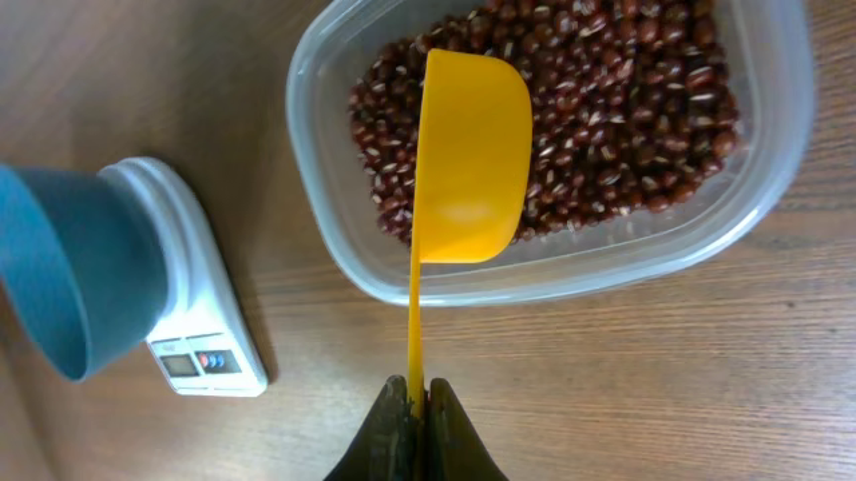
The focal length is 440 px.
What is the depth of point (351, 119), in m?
0.190
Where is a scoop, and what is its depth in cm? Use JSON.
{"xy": [474, 151], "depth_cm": 12.0}
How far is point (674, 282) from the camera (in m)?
0.184
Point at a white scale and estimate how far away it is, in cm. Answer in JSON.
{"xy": [201, 342], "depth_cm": 37.6}
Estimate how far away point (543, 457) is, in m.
0.240
